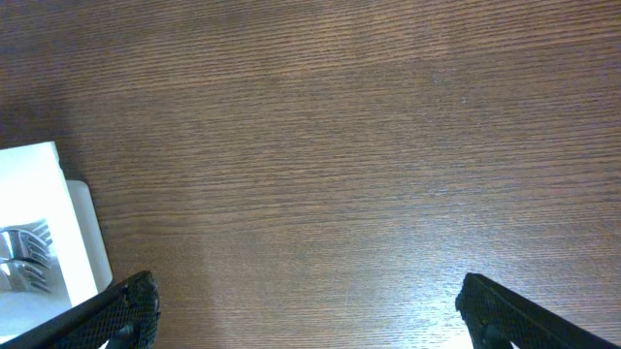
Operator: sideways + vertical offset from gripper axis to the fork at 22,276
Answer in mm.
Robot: Shift 213 millimetres left and 96 millimetres down.
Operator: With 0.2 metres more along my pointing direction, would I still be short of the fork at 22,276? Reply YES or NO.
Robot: NO
